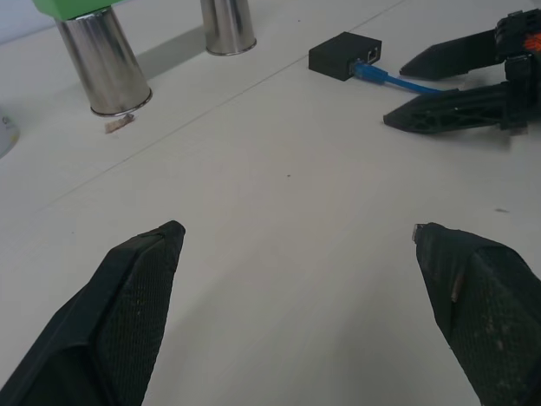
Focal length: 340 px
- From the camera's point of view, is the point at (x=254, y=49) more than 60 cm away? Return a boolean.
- False
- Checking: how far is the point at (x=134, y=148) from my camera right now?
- 27.4 cm.
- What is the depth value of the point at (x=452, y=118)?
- 22.7 cm.
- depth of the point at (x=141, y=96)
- 33.1 cm.
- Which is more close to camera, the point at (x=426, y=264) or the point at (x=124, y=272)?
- The point at (x=124, y=272).
